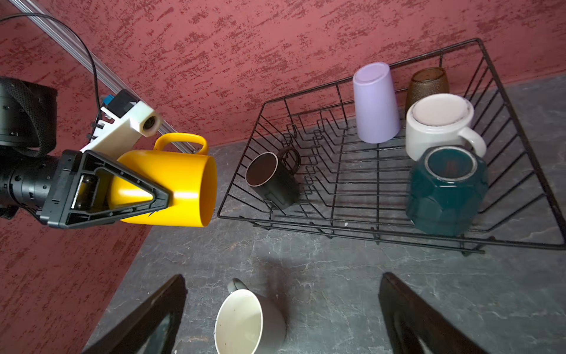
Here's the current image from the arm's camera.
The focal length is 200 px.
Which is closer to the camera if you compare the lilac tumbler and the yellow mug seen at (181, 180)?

the yellow mug

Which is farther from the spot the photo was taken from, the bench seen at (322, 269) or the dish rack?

the dish rack

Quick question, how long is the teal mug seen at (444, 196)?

approximately 0.119 metres

